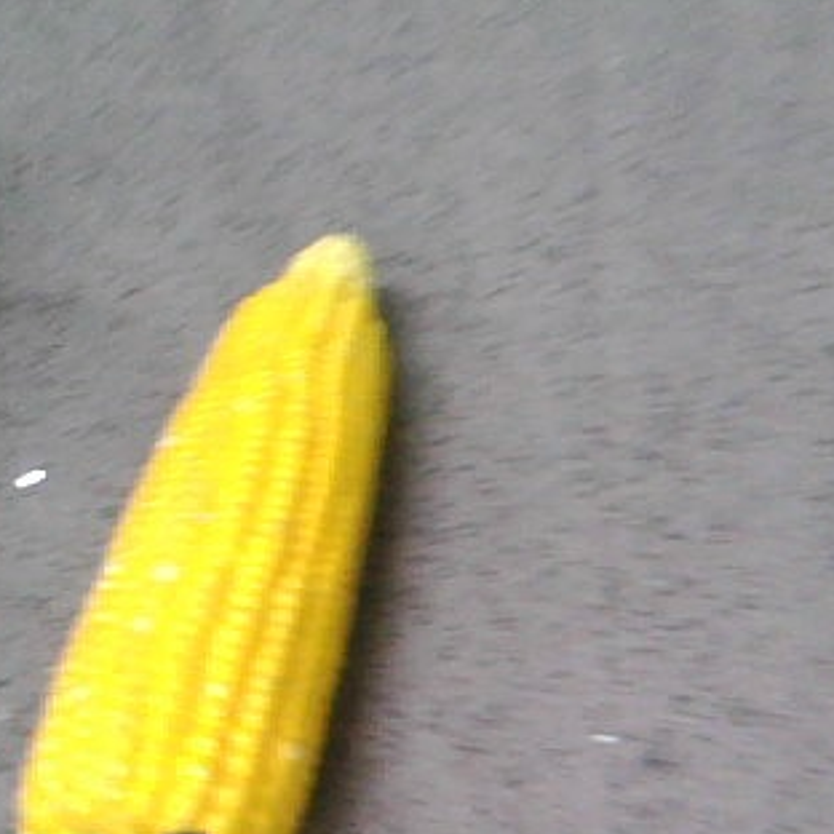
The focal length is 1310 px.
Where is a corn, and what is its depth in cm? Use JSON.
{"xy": [183, 723], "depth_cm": 24.0}
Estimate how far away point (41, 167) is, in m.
0.411
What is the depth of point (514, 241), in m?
0.385
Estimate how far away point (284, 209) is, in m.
0.396
